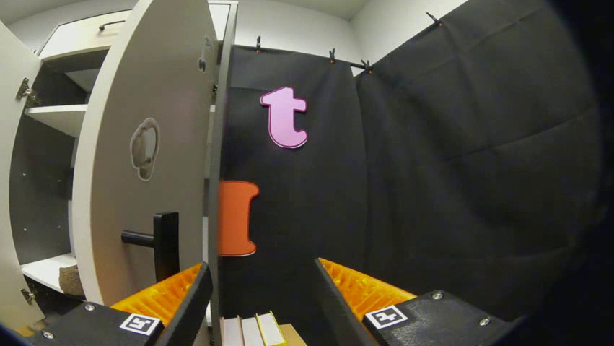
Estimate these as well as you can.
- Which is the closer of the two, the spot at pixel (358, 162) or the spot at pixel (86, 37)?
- the spot at pixel (86, 37)
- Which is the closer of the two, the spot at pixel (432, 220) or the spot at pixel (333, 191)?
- the spot at pixel (432, 220)
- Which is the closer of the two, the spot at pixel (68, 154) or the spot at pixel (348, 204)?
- the spot at pixel (68, 154)
